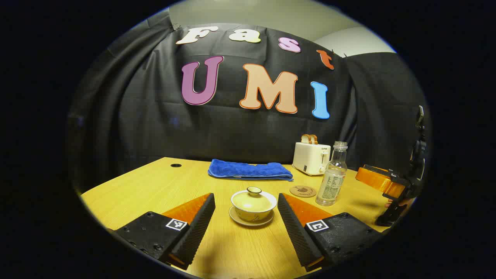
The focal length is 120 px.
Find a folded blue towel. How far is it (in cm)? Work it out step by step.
Location: (250, 170)
Edge pixels: (208, 168), (291, 173)
Size in pixels = √((291 − 208)² + (173 − 168)²) = 83 px
True size ≈ 35.0 cm
Distance from the camera = focal length × true size ÷ size in pixels = 120 × 35.0 ÷ 83 = 50.6 cm
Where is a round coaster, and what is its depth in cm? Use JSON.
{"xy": [302, 191], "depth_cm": 35.7}
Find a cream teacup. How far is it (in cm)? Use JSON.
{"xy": [254, 207], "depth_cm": 18.4}
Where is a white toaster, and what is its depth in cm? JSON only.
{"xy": [311, 158], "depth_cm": 52.3}
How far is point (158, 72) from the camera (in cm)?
49.6
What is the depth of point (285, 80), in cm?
65.8
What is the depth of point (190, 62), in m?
0.564
